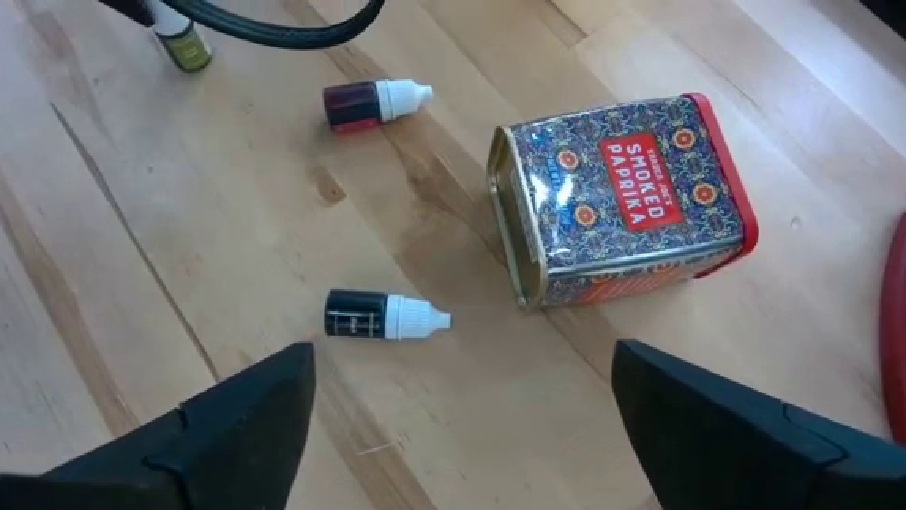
Query: Which way should the gripper drift, left or right, to steer clear of the paprika tin @ (x=619, y=199)?
Result: left
Query: To group a napkin with the paprika tin @ (x=619, y=199), which side of the photo, right or left, should it be placed on?
Result: right
